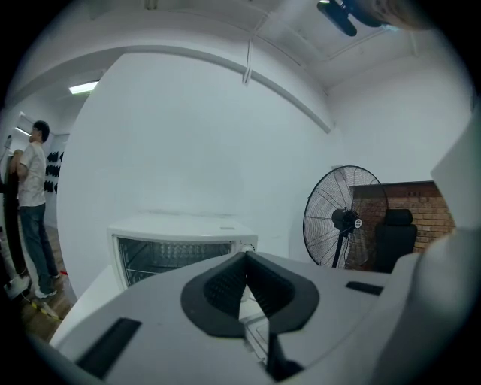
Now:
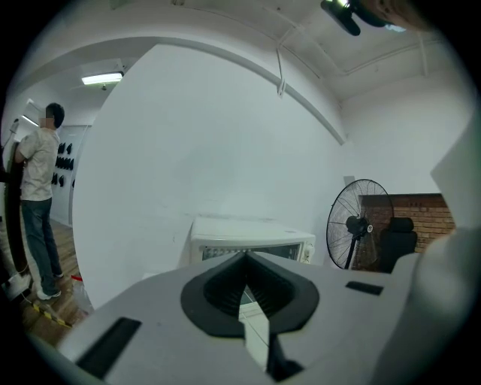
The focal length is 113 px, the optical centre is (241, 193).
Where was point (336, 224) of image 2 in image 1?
[315, 219]
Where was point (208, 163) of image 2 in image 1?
[157, 159]
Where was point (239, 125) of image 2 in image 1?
[191, 118]
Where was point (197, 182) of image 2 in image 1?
[146, 178]
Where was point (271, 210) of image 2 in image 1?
[230, 205]
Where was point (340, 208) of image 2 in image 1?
[319, 200]
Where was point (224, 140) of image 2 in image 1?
[173, 135]
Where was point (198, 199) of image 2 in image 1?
[148, 195]
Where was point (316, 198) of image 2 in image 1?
[293, 191]
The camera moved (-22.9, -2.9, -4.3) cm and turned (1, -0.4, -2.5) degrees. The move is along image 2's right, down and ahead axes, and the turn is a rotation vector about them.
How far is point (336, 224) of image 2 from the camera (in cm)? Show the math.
Same point in image 1: (315, 219)
Lens distortion: too large to triangulate
Depth ≈ 69.3 cm
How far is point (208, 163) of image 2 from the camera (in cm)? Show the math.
Same point in image 1: (157, 159)
Lens distortion: too large to triangulate
Depth ≈ 48.7 cm
